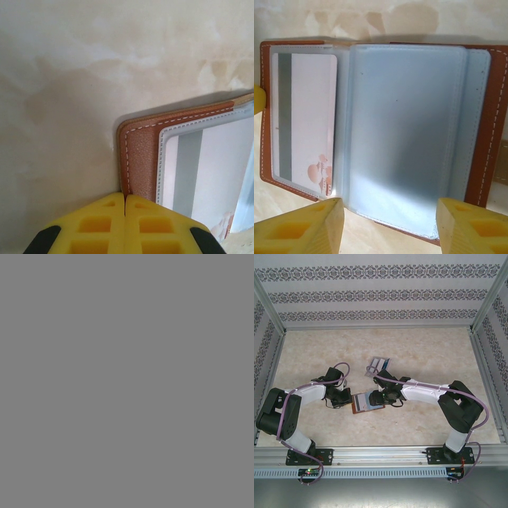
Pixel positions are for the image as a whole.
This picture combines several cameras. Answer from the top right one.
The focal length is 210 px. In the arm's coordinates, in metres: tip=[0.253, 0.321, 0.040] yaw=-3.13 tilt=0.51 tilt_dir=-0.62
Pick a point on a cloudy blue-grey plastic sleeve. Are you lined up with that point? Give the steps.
Cloudy blue-grey plastic sleeve: at (405, 132)
Where the gripper would land: (405, 190)
Gap right in the picture ~ -0.001 m
Gap up in the picture ~ 0.031 m
Picture right, in the arm's axes = (cos(yaw), sin(yaw)) = (cos(-3.13), sin(-3.13)) = (-1.000, -0.012)
Picture up, in the arm's axes = (-sin(yaw), cos(yaw)) = (0.012, -1.000)
Move = gap right * picture right + gap up * picture up = -0.001 * (-1.000, -0.012) + 0.031 * (0.012, -1.000) = (0.001, -0.031) m
New position = tip + move = (0.253, 0.321) + (0.001, -0.031) = (0.254, 0.290) m
Distance to move = sqrt(0.001**2 + (-0.031)**2) = 0.031 m
Lined up (within 0.02 m)? 0.031 >= 0.02, so no
